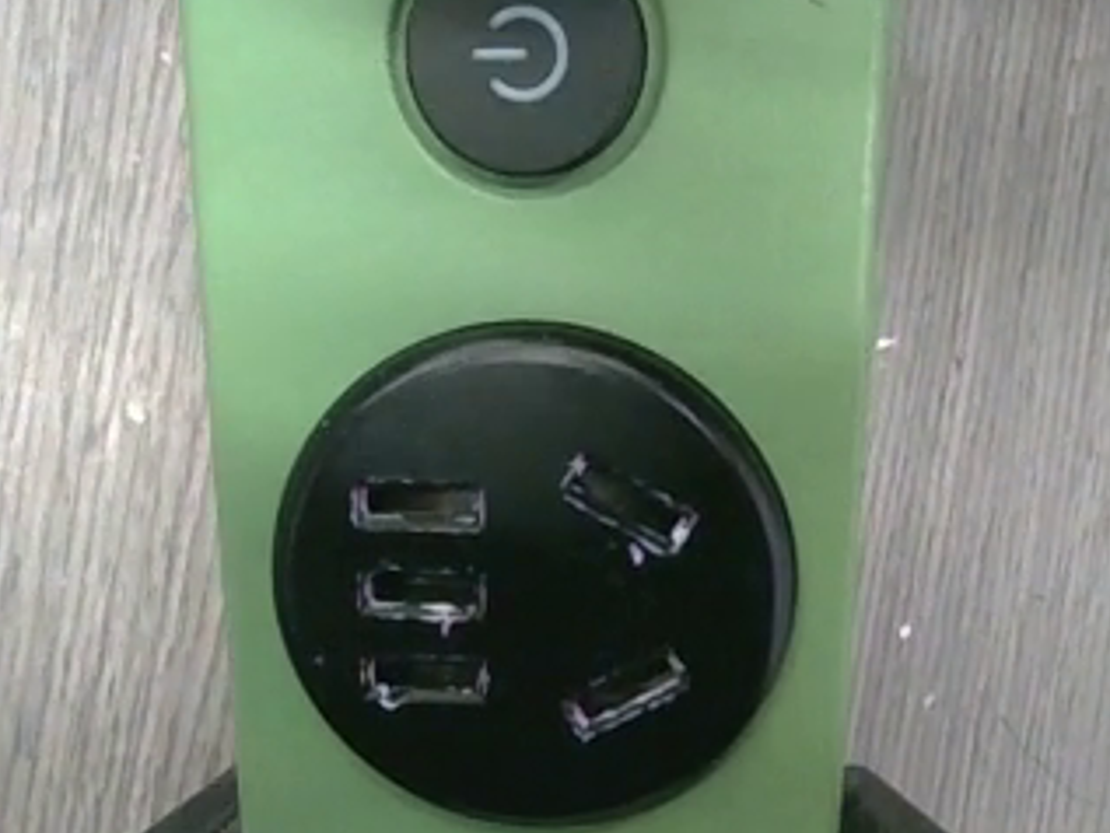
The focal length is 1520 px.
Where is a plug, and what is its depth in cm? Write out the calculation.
Location: (530, 572)
Edge pixels: (274, 574), (793, 574)
Span in the image = 793 - 274 = 519 px
Real span ≈ 3.5 cm
Distance = focal length × real span / span in the image = 1520 × 3.5 / 519 = 10.3 cm
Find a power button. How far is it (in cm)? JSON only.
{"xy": [519, 22], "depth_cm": 9.3}
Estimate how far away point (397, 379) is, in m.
0.100
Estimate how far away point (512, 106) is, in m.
0.094
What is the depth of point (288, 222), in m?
0.099
